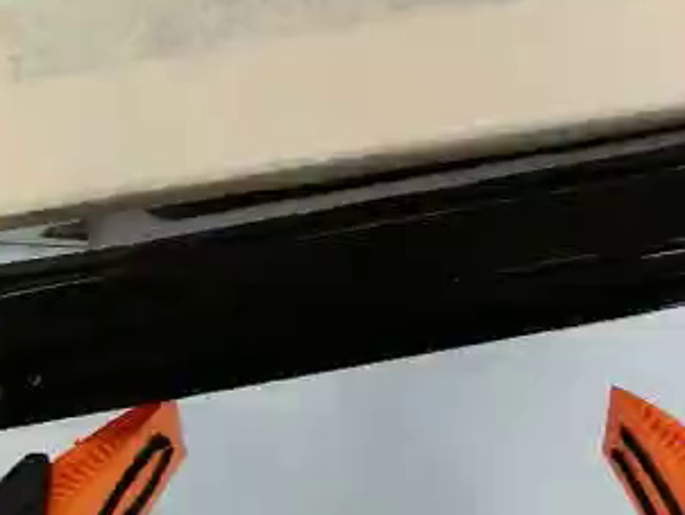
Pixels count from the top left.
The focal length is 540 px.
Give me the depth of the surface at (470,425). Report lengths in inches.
Looks like 35.6 inches.
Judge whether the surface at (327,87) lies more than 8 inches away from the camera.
Nope.
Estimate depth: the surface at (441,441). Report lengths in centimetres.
Close to 90.8 centimetres.
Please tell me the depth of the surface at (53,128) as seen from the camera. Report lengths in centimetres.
That's 12.8 centimetres.
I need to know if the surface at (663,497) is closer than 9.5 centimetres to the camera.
Nope.
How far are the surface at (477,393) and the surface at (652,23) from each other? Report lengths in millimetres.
About 854 millimetres.
